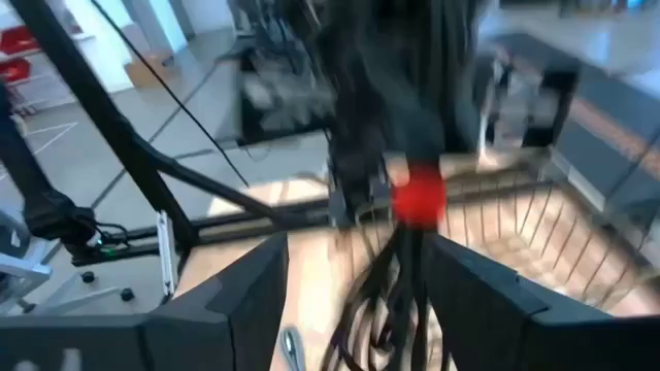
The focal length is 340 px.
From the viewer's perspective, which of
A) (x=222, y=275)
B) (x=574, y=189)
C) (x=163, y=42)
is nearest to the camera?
(x=222, y=275)

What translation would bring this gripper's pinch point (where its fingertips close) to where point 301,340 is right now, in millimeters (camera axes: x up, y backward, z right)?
(-204, -378, -47)

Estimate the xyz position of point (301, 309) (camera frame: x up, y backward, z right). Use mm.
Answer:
(-192, -529, -40)

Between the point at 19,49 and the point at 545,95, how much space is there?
6279 millimetres

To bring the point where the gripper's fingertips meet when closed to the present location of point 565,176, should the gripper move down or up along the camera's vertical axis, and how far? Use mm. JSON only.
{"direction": "up", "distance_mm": 38}

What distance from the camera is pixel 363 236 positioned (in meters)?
0.622

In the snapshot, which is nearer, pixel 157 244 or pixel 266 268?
pixel 266 268

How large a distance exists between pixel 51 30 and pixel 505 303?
593 millimetres

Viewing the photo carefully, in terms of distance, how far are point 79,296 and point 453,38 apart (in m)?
2.180

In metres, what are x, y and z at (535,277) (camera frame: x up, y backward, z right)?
(-0.131, -0.484, 0.303)

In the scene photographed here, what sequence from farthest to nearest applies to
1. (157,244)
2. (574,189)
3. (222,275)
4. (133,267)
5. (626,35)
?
(626,35) > (133,267) > (157,244) > (574,189) > (222,275)

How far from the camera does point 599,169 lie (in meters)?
1.794

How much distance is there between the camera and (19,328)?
3.5 centimetres

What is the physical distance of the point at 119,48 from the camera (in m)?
4.849

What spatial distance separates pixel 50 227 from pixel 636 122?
112.18 inches

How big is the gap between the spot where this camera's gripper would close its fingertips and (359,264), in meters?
0.481

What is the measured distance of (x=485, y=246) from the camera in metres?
0.547

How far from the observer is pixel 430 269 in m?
0.101

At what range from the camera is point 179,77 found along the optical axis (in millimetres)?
4959

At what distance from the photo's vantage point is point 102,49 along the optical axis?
4803mm

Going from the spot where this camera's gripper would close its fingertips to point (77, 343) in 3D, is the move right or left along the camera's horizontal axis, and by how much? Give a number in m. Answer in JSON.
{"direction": "left", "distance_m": 0.037}

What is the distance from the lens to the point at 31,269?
1305 mm

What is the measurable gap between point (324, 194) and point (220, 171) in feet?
6.702

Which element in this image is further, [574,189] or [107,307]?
[107,307]

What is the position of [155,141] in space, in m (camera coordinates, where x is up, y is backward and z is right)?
(0.459, -3.359, -1.722)

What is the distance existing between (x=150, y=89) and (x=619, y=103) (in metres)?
5.442

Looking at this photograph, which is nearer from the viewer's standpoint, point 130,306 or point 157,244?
point 157,244
